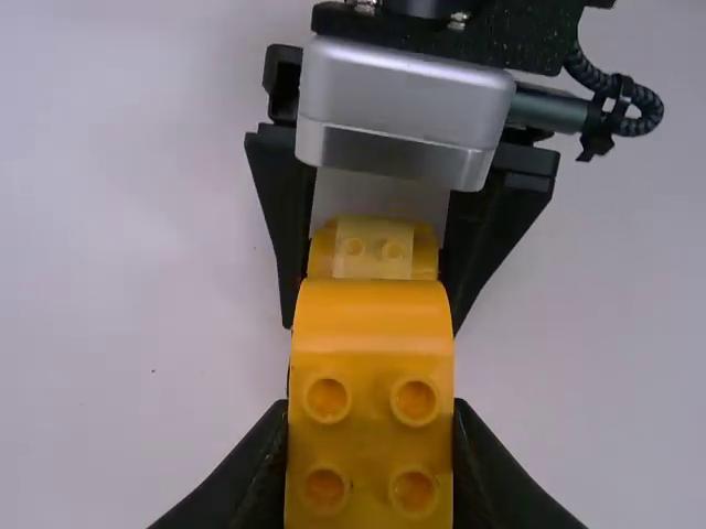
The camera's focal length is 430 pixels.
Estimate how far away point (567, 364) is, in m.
0.20
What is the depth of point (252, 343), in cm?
20.4
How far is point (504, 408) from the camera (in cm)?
19.3
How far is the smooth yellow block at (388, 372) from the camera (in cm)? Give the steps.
True span ~ 3.3 cm
Opposite edges: (289, 372), (454, 373)
Span in pixels = sqrt((454 - 289)**2 + (373 - 372)**2) = 165 px
Distance = focal length * true span / span in pixels = 430 * 3.3 / 165 = 8.6 cm
